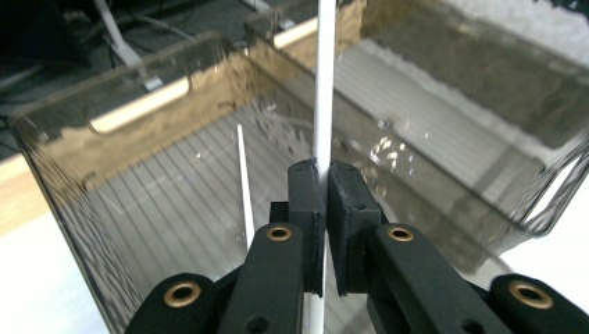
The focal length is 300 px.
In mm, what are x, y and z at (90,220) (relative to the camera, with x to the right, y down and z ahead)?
(-137, 36, 202)

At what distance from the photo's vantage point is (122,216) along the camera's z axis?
0.232m

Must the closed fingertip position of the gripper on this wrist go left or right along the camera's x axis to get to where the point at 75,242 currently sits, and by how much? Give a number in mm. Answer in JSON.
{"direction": "left", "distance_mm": 113}

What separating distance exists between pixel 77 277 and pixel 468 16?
15.32 inches

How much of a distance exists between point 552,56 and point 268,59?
0.778 feet

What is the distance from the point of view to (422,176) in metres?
0.190

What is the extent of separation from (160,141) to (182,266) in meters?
0.116

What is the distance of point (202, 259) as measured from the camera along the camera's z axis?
0.216 meters

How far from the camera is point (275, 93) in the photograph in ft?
0.732

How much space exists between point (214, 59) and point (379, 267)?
0.775ft

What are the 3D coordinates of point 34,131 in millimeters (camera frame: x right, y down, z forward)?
(-175, -24, 201)

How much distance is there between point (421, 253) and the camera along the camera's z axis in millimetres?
64

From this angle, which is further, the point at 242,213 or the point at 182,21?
the point at 182,21

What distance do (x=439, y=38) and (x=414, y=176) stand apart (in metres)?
0.184

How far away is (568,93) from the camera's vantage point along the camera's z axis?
0.249 m

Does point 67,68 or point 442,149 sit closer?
point 442,149

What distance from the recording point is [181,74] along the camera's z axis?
24.6 cm

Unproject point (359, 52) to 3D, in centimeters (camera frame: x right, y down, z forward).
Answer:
(7.8, -13.9, 36.3)

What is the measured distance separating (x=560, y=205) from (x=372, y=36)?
27.3 centimetres

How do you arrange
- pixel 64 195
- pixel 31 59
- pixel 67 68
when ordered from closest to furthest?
pixel 64 195 < pixel 31 59 < pixel 67 68

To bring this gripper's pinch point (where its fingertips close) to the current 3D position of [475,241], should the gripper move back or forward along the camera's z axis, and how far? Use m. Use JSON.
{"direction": "forward", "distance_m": 0.038}

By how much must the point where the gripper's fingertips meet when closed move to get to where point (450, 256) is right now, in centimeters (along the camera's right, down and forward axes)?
(8.0, 4.4, 5.8)

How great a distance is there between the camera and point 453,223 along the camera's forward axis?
15.7 centimetres

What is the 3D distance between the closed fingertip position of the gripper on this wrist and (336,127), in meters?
0.089

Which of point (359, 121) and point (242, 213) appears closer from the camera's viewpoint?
point (359, 121)

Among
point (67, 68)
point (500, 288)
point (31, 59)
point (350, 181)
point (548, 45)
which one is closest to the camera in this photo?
point (500, 288)

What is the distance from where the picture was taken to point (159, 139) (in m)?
0.269
